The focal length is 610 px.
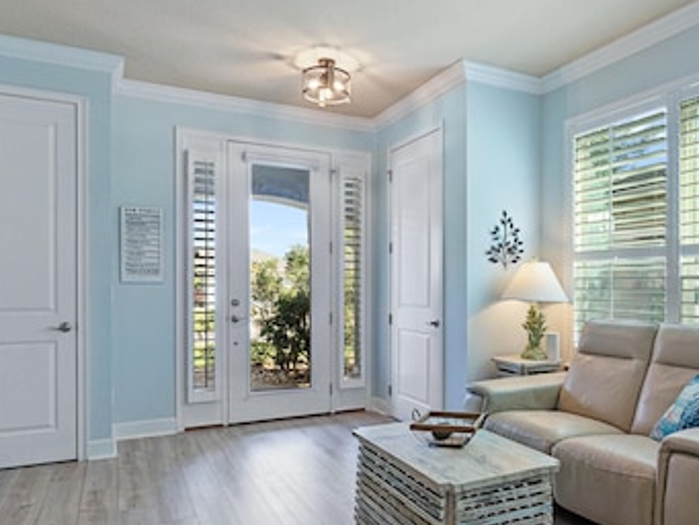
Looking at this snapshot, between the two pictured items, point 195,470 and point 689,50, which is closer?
point 689,50

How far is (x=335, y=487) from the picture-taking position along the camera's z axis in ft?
11.6

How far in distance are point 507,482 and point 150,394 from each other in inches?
140

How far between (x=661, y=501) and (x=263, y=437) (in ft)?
10.6

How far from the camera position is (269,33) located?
4060 mm

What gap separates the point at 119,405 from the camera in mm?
4934

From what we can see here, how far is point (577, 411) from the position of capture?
3.21m

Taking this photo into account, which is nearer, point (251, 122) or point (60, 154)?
point (60, 154)

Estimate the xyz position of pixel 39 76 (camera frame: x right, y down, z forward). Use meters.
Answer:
(-1.97, -1.18, 4.49)

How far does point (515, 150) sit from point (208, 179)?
98.0 inches

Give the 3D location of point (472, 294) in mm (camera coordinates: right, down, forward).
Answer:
(881, 230, 4206)

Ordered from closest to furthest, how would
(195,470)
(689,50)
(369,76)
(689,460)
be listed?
(689,460) < (689,50) < (195,470) < (369,76)

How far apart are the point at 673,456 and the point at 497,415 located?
1.14 meters

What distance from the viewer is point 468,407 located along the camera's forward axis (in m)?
3.31

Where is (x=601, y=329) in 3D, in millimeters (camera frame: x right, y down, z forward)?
(1493, 393, 3388)

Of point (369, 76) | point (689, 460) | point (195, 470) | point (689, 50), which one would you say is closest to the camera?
point (689, 460)

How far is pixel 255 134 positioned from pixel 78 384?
2.41 m

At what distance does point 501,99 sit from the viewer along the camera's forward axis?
4.40m

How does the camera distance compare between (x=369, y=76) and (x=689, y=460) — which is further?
(x=369, y=76)

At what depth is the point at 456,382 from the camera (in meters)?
4.27

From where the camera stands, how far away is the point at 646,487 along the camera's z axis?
7.25 ft

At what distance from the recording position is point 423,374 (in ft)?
15.7

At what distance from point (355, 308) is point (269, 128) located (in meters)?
1.73
